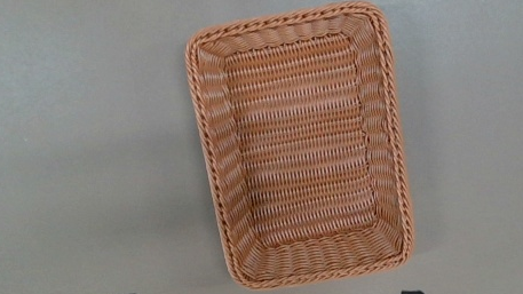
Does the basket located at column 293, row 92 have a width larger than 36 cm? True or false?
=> false
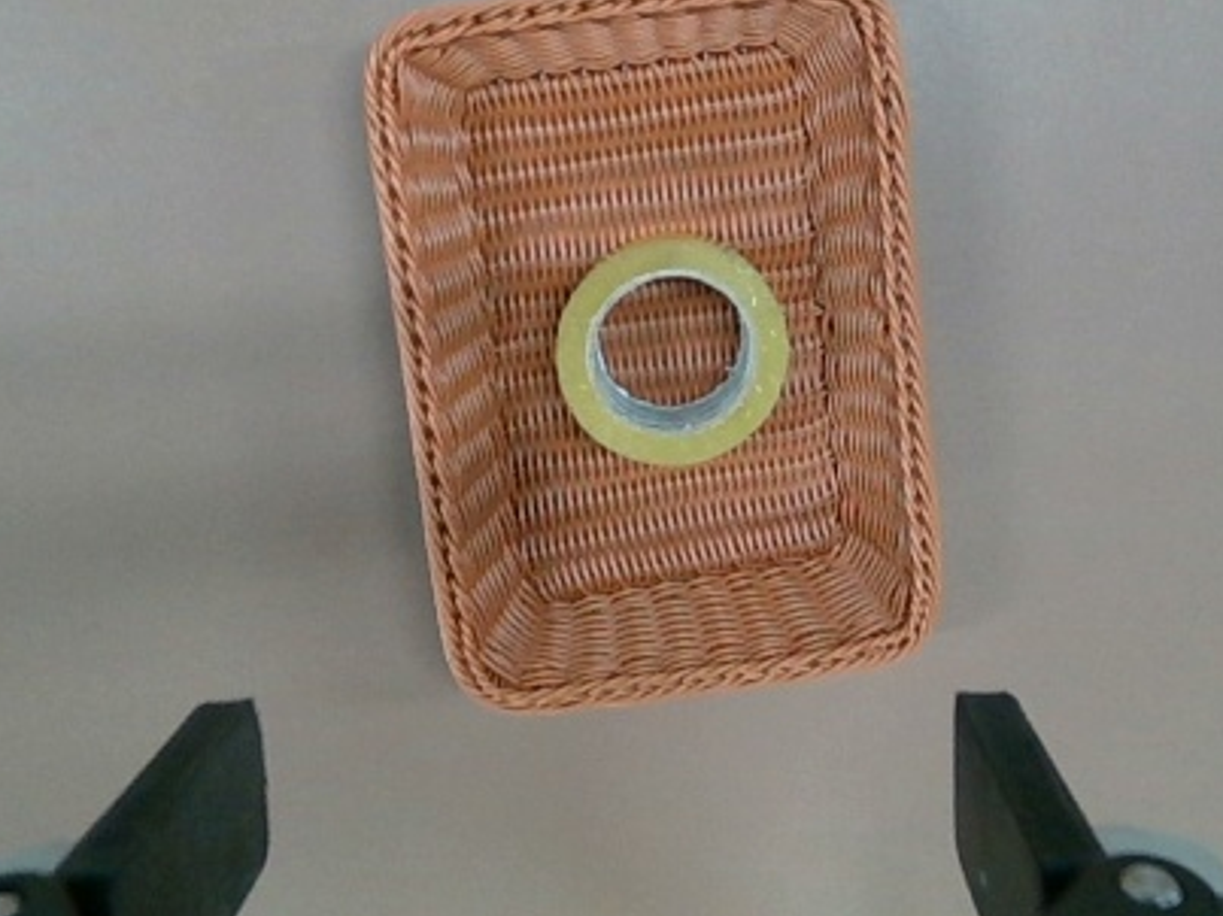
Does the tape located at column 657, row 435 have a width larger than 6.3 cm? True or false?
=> true
